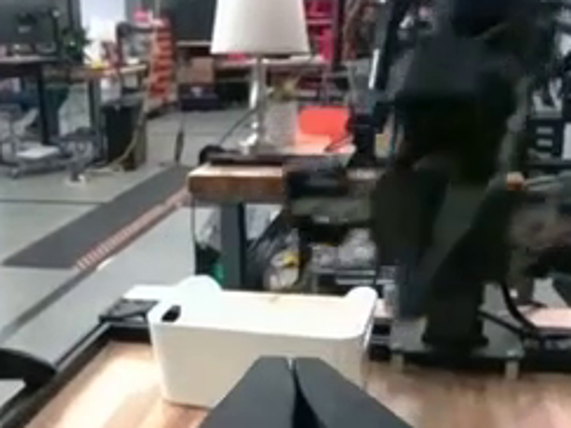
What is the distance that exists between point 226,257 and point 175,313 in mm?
1335

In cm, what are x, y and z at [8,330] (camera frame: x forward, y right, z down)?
(318.0, -119.9, 50.1)

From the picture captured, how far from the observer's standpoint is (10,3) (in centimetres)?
555.3

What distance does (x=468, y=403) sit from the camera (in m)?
0.69

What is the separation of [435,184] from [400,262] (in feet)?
0.18

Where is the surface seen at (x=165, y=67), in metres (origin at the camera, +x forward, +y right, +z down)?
(5.705, -0.904, -1.088)

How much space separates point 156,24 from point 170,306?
5.11 m

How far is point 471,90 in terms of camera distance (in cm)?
43.2

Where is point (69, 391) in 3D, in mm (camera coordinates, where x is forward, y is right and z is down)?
(705, -207, 169)

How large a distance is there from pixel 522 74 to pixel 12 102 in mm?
6259

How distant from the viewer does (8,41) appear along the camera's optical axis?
564.1 cm

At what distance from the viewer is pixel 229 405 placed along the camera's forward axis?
0.280ft

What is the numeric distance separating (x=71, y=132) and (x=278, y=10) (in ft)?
14.80

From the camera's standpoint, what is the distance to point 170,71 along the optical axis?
5.72m

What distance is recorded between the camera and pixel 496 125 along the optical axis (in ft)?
1.42

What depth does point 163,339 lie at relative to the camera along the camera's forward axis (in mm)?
663

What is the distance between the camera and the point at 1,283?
3773 millimetres
